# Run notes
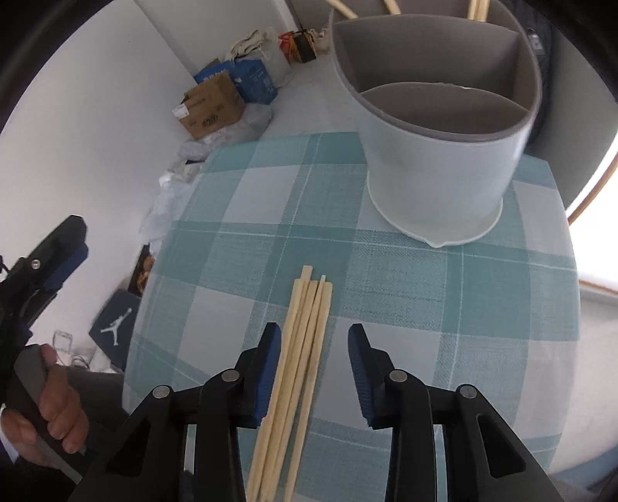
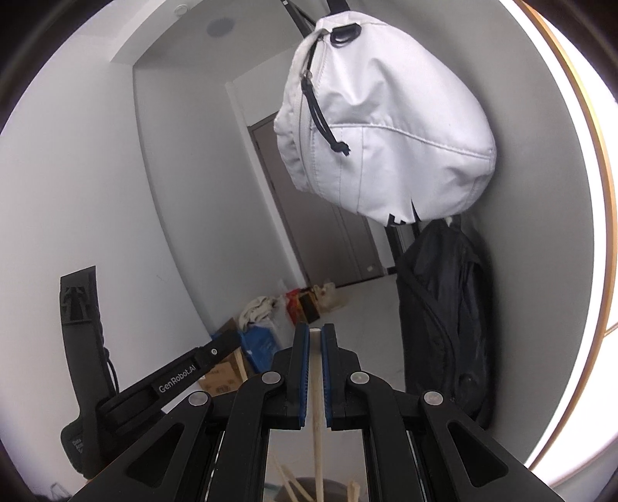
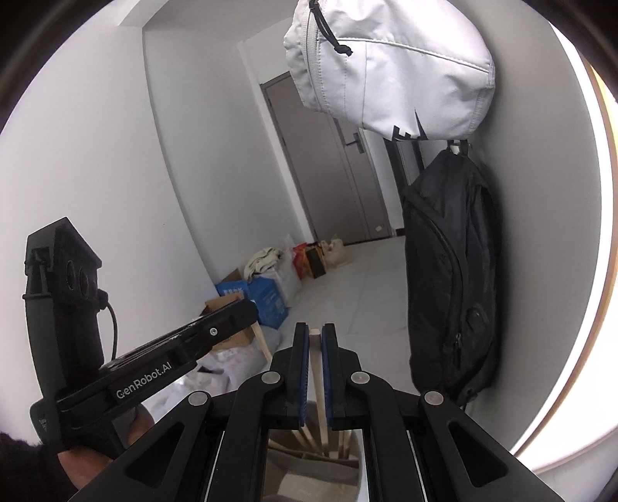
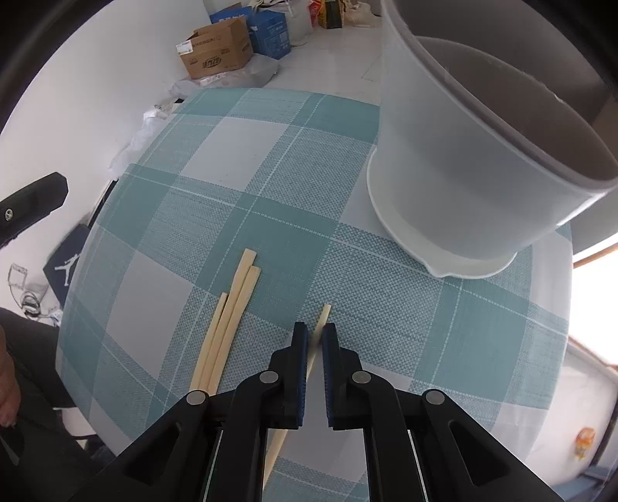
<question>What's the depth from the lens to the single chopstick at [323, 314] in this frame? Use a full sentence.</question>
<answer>The range from the camera to the single chopstick at [323, 314] is 121 mm.</answer>
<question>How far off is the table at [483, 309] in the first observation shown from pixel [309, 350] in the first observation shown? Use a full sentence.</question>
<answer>distance from pixel [309, 350] in the first observation shown to the table at [483, 309] in the first observation shown is roughly 124 mm</answer>
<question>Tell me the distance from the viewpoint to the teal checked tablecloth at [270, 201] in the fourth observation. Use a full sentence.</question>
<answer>Measured from the camera, the teal checked tablecloth at [270, 201] in the fourth observation is 141 mm away.</answer>
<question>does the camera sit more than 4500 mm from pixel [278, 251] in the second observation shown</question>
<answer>no</answer>
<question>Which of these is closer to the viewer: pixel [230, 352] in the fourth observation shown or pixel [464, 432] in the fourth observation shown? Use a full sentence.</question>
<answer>Looking at pixel [230, 352] in the fourth observation shown and pixel [464, 432] in the fourth observation shown, the camera sits closer to pixel [464, 432] in the fourth observation shown.</answer>
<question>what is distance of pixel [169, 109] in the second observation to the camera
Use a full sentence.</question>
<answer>From where the picture was taken, pixel [169, 109] in the second observation is about 1300 mm away.</answer>
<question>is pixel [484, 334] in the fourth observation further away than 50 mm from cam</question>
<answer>yes</answer>
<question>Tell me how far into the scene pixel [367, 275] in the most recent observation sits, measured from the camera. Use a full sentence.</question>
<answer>In camera coordinates, pixel [367, 275] in the most recent observation has a depth of 126 mm.</answer>
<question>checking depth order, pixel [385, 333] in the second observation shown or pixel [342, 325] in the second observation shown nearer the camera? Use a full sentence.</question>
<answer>Between pixel [385, 333] in the second observation shown and pixel [342, 325] in the second observation shown, the lens is nearest to pixel [385, 333] in the second observation shown.</answer>
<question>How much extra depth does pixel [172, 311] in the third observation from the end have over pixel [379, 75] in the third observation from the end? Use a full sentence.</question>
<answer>The camera's distance to pixel [172, 311] in the third observation from the end is greater than its distance to pixel [379, 75] in the third observation from the end by 961 mm.</answer>
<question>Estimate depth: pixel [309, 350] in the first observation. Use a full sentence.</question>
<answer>Pixel [309, 350] in the first observation is at a depth of 157 mm.</answer>
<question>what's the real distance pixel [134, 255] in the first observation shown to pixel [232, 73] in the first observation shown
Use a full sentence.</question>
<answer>Between pixel [134, 255] in the first observation shown and pixel [232, 73] in the first observation shown, the distance is 956 mm.</answer>
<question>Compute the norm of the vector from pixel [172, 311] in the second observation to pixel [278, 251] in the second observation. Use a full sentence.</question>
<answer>A straight line from pixel [172, 311] in the second observation to pixel [278, 251] in the second observation would be 1446 mm long.</answer>
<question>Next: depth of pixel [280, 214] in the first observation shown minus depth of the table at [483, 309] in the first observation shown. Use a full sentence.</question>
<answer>The depth of pixel [280, 214] in the first observation shown minus the depth of the table at [483, 309] in the first observation shown comes out to 80 mm.</answer>
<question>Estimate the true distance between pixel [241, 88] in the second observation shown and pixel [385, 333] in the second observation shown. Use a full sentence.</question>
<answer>Pixel [385, 333] in the second observation shown lies at a distance from pixel [241, 88] in the second observation shown of about 2920 mm.</answer>
